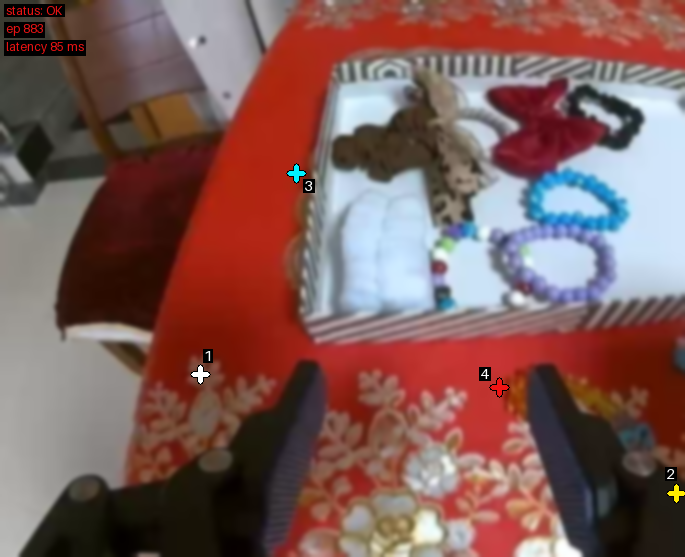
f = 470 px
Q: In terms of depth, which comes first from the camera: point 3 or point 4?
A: point 4
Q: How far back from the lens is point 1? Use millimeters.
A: 264
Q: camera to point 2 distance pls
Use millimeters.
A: 58
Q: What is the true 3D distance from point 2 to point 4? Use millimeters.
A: 177
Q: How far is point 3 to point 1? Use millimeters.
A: 161
